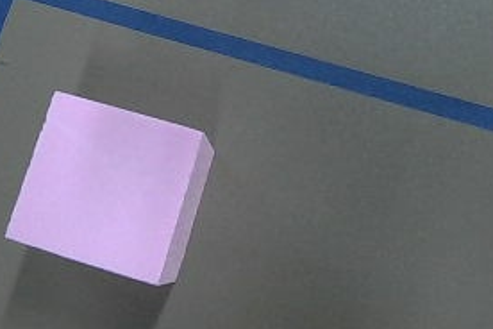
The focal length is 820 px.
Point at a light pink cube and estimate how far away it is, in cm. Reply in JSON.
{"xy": [115, 179], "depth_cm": 31.8}
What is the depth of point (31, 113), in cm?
38.9
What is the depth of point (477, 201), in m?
0.36
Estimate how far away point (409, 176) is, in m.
0.37
